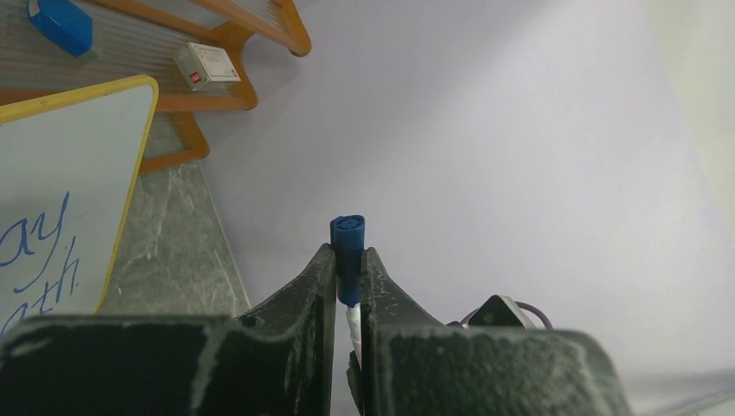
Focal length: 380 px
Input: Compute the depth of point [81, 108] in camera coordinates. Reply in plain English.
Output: The range from the camera to point [81, 108] is 22.4 cm.
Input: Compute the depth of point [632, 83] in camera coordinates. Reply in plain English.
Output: The range from the camera to point [632, 83] is 64.9 cm.
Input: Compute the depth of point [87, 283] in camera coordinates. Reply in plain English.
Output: The range from the camera to point [87, 283] is 34.5 cm.
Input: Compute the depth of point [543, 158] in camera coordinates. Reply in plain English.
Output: The range from the camera to point [543, 158] is 67.7 cm.
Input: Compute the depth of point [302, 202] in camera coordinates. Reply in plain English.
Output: The range from the camera to point [302, 202] is 76.0 cm.
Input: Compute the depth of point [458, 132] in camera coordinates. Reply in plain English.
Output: The range from the camera to point [458, 132] is 70.3 cm.
